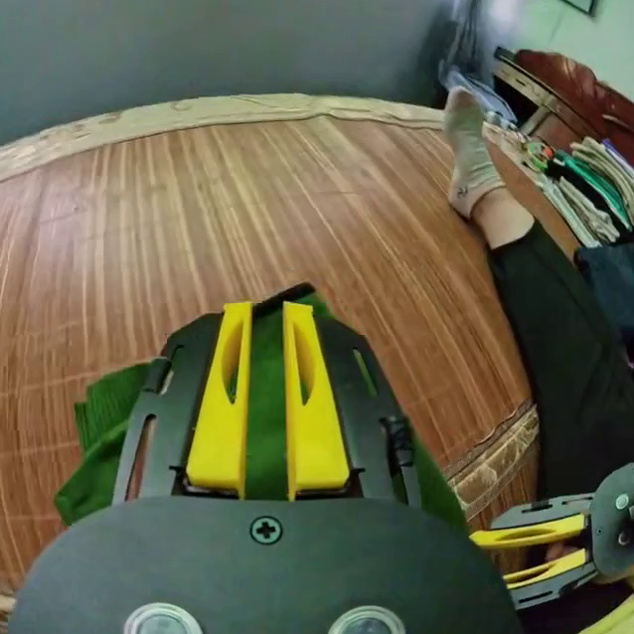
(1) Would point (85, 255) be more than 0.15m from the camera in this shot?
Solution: yes
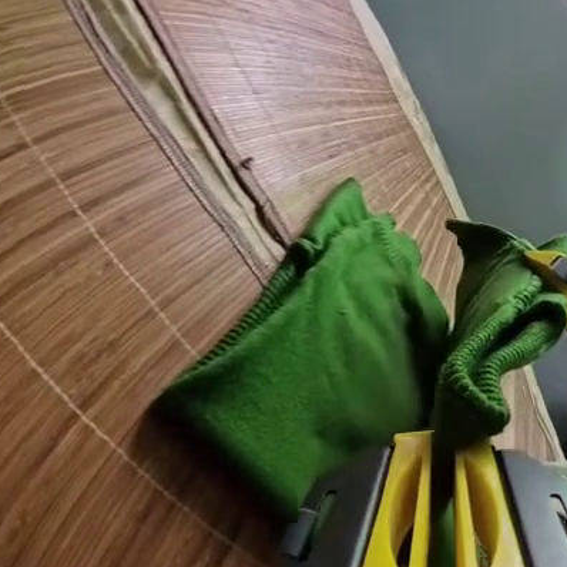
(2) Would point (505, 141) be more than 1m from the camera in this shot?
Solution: yes
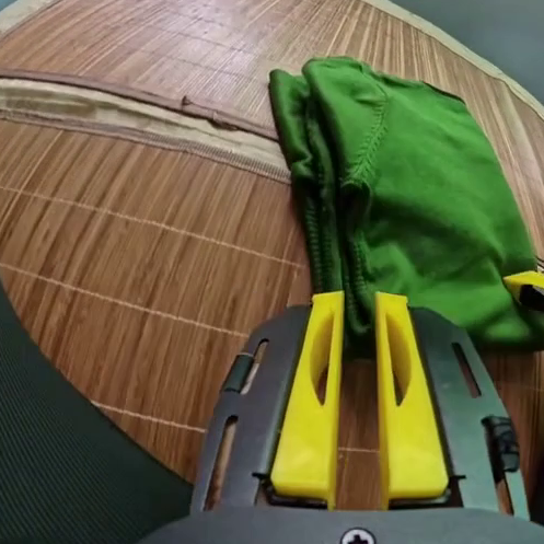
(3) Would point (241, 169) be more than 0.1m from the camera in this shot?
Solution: yes
